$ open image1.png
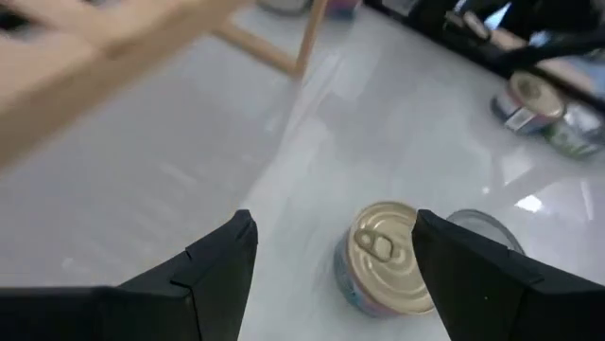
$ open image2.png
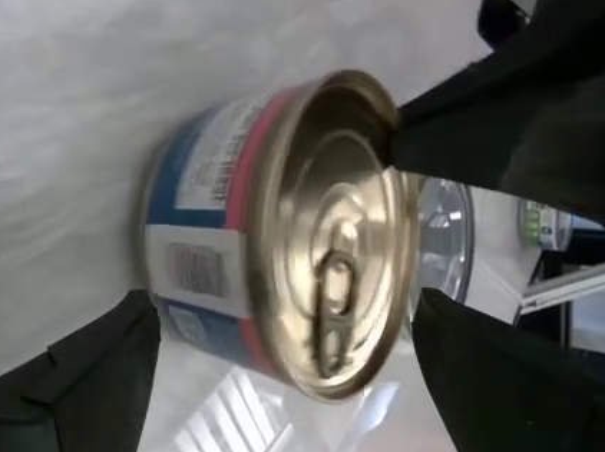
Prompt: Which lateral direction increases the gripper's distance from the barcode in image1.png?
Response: left

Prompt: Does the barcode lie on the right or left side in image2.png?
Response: left

